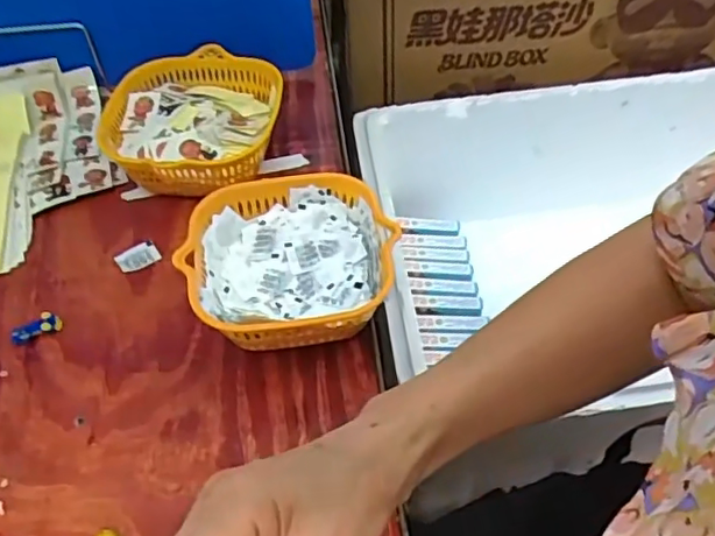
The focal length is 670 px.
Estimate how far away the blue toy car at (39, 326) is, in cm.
49.4
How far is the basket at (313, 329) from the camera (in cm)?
48.1
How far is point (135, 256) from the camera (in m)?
0.538
